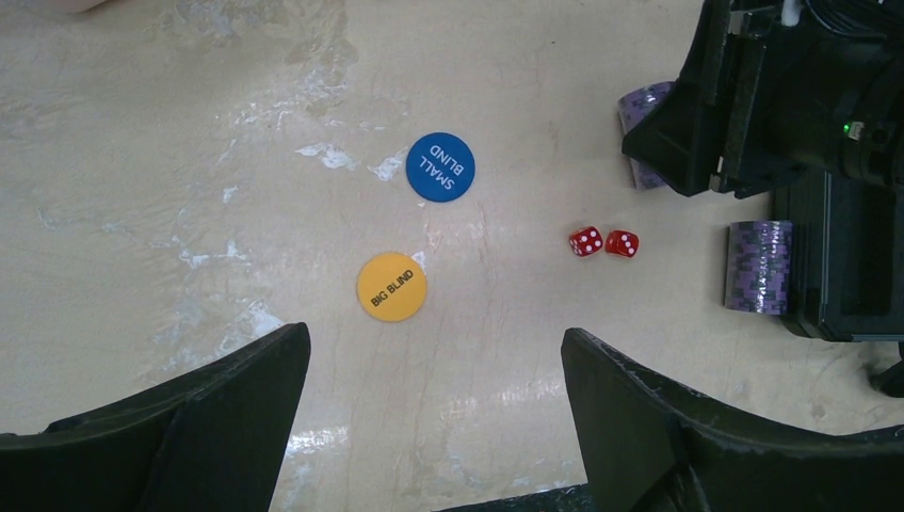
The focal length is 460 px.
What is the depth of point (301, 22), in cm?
31.2
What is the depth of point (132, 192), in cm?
29.7
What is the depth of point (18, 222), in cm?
28.8
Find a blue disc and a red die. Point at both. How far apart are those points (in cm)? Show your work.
Blue disc: at (440, 157), depth ~ 32.5 cm
Red die: at (623, 242), depth ~ 33.2 cm
Difference across the image ~ 14.4 cm
Depth difference = 33.2 - 32.5 = 0.7 cm
Total distance = sqrt(difference across the image**2 + depth difference**2) = sqrt(14.4**2 + 0.7**2) = 14.4 cm
